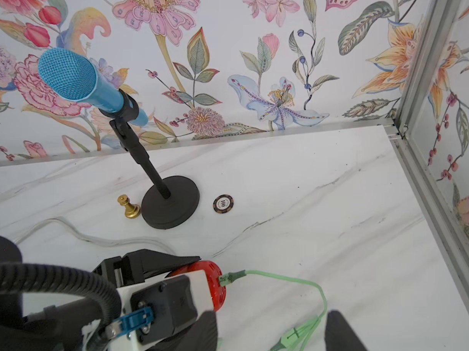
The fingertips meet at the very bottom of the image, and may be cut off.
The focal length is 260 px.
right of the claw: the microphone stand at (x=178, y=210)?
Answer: No
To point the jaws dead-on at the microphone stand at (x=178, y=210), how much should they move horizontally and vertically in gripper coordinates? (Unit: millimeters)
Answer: Left 176 mm, down 169 mm
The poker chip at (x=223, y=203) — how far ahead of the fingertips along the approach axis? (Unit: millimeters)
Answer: 368 mm
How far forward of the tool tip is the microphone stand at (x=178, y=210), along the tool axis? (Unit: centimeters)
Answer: 34.7 cm
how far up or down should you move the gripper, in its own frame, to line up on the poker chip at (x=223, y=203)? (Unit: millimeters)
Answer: Down 169 mm
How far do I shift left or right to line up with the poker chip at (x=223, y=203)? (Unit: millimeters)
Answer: Left 97 mm
